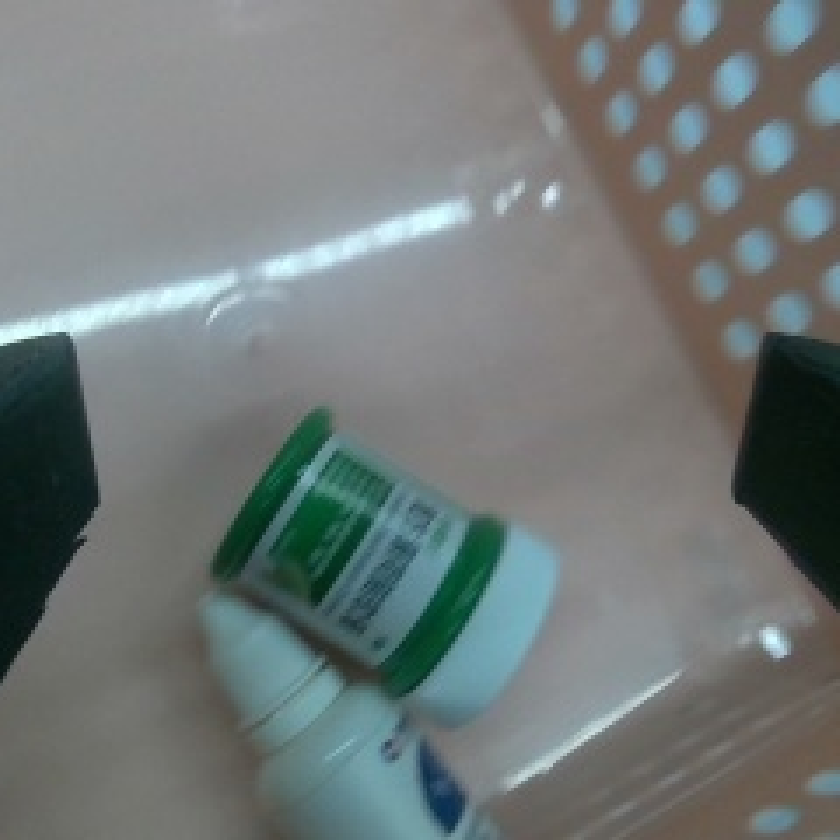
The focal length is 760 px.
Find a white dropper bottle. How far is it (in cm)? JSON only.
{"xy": [355, 778], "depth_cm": 13.0}
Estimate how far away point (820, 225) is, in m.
0.142
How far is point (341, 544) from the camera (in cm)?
13.1
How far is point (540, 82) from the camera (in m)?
0.199
